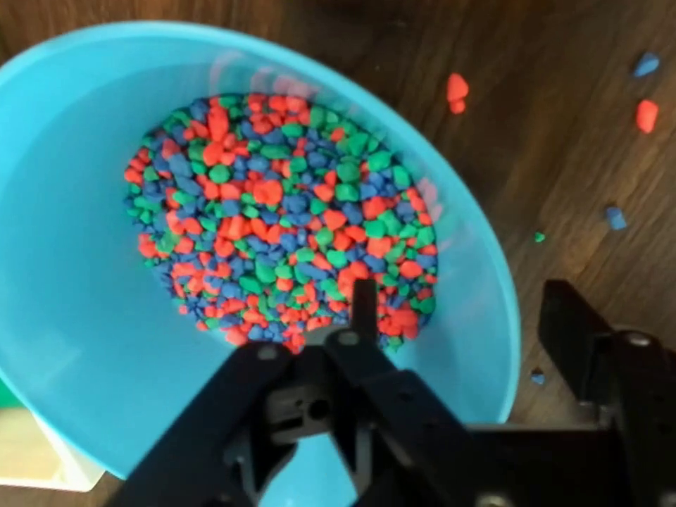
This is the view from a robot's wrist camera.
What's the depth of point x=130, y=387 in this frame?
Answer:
8 in
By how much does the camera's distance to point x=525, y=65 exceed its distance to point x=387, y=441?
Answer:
3 in
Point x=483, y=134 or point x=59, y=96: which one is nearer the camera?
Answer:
point x=59, y=96
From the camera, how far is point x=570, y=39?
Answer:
6 in
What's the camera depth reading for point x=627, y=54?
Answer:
6 in
